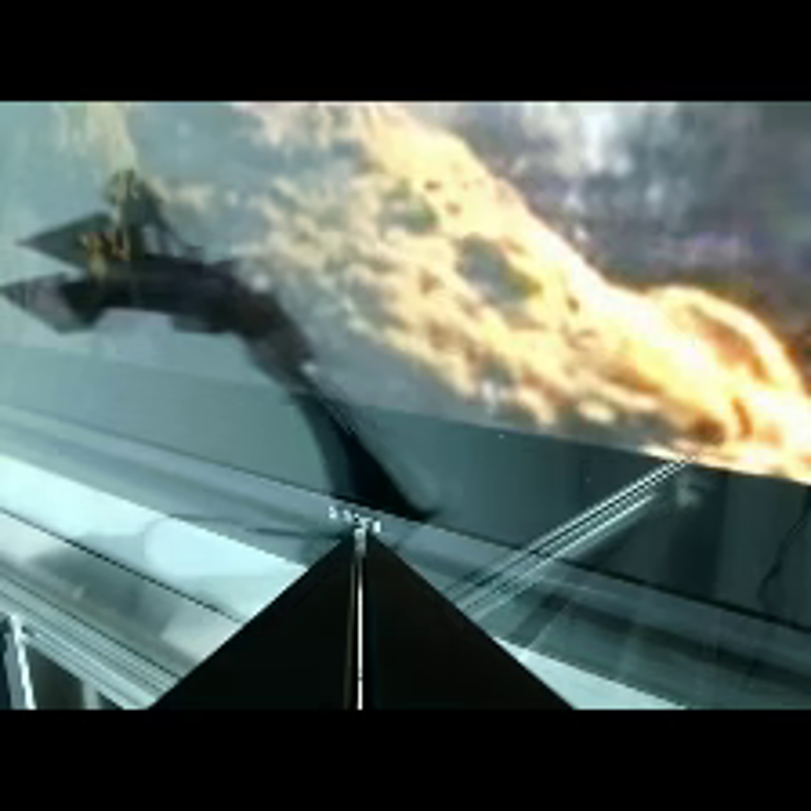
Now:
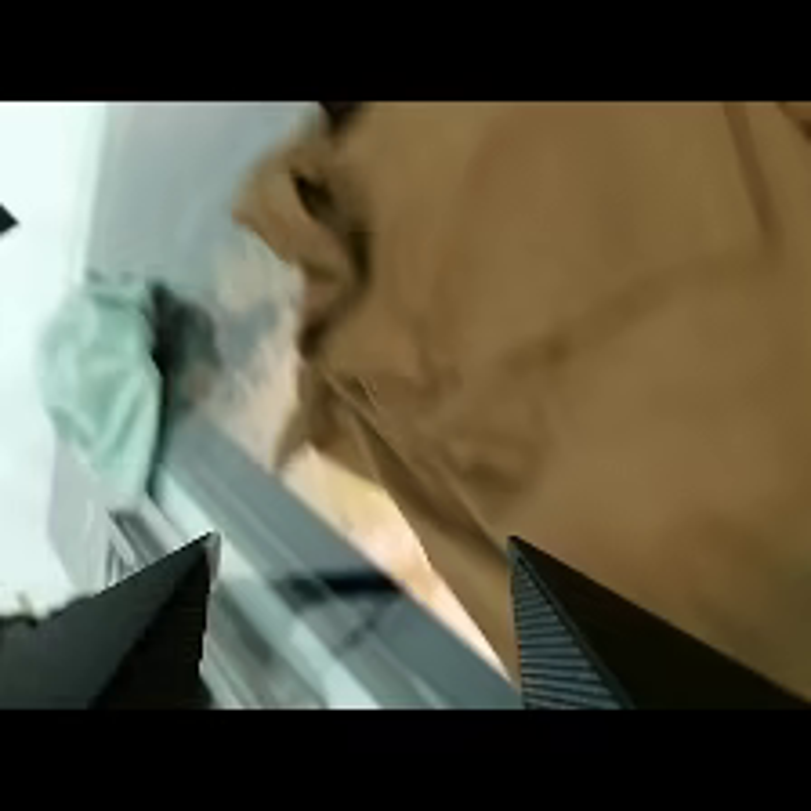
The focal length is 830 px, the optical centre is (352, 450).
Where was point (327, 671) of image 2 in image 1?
[194, 534]
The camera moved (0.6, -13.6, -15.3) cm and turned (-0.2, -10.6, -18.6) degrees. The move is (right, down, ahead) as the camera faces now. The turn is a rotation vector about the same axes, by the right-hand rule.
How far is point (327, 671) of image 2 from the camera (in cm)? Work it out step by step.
Match in image 1: (194, 534)
Lens distortion: small
Corrected for the turn = (194, 534) rotated by (0.2, 10.6, 18.6) degrees = (329, 500)
Parallax in y = 500 - 671 = -171 px
Pixels from centre = 500 - 450 = 50 px
Depth = (focal length * move down - pixels from centre * move ahead) / parallax = (830 * (-13.6) - 50 * (-15.3)) / (-171) = (-11288 - (-765)) / (-171) = -10523 / (-171) = 61.5 cm
